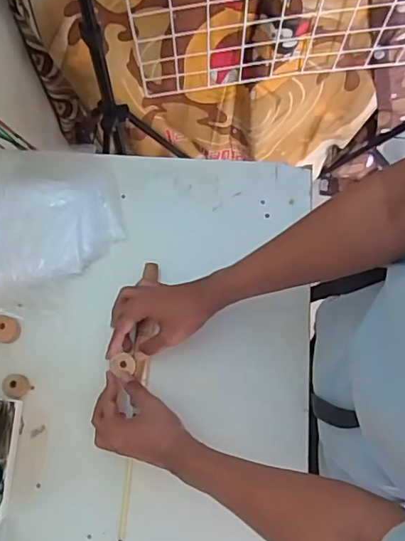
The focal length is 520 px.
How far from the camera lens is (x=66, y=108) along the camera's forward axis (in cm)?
119.1

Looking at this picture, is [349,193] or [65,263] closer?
[349,193]

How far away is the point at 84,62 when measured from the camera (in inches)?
38.95

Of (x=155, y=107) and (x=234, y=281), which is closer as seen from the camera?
(x=234, y=281)

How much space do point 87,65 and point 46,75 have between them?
14.6 cm

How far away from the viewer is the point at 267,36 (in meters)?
0.923

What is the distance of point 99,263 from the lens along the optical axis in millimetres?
670

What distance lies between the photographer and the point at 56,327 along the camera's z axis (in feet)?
2.134

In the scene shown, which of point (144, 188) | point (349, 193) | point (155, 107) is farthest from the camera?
point (155, 107)

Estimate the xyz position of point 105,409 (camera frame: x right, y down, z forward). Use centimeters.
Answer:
(-11.2, 16.1, 59.1)

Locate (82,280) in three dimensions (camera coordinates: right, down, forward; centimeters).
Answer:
(-15.3, 1.2, 66.3)

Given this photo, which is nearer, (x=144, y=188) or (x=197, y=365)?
(x=197, y=365)

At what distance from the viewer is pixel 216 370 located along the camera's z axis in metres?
0.639

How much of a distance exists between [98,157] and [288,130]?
62.3 cm

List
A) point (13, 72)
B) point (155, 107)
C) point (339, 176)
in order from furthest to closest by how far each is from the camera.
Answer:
point (339, 176)
point (155, 107)
point (13, 72)

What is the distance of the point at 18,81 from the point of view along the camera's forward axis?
41.85 inches

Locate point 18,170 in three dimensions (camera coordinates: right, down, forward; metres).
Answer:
(-0.243, -0.131, 0.693)

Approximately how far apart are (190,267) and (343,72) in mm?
583

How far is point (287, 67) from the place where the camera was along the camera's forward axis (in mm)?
1001

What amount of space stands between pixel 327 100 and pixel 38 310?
31.20 inches

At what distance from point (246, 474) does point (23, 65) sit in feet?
2.996

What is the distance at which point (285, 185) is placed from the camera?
0.715m

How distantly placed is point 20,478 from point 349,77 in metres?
0.933
